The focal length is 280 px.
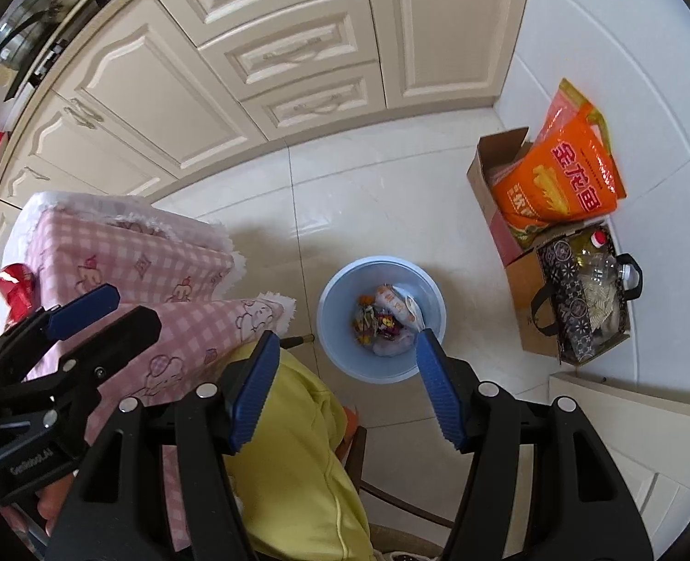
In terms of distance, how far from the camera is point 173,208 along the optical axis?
1009 mm

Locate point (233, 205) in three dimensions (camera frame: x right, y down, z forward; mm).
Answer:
(-400, -263, 942)

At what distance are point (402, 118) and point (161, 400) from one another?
1.007 metres

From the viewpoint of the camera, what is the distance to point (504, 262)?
2.362 ft

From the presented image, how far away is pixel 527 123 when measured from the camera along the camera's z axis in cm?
62.7

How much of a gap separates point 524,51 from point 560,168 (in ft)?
1.230

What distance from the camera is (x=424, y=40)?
0.506 m

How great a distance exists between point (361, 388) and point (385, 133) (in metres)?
0.813

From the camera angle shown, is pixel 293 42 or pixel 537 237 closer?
pixel 293 42

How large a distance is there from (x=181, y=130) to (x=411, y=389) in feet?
3.375

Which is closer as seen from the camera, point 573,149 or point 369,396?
point 573,149

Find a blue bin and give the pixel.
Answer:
[342,348]

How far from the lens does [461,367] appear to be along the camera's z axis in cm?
9.0

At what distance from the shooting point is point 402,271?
0.584m

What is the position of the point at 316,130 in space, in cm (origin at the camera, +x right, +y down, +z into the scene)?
(-9.6, -50.1, 85.3)

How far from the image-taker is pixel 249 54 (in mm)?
485

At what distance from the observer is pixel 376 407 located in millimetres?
753

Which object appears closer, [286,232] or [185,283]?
[185,283]
